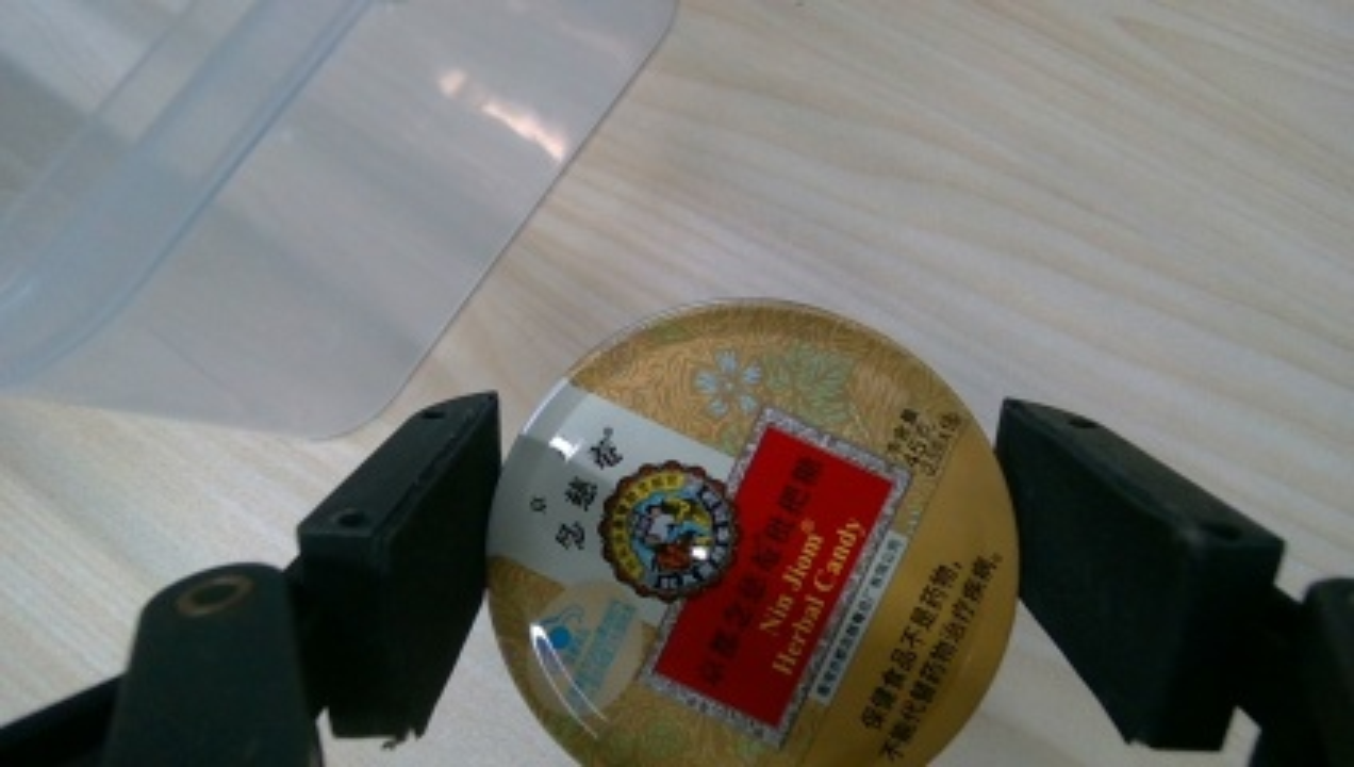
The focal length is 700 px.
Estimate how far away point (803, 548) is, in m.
0.076
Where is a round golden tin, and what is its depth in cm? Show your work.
Location: (755, 564)
Edges: (489, 535), (1013, 530)
Apparent span = √((1013 − 489)² + (535 − 530)²) = 524 px
Physical span ≈ 5.8 cm
Depth = focal length × physical span ÷ apparent span = 700 × 5.8 ÷ 524 = 7.7 cm
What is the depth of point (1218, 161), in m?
0.182
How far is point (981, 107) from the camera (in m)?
0.189
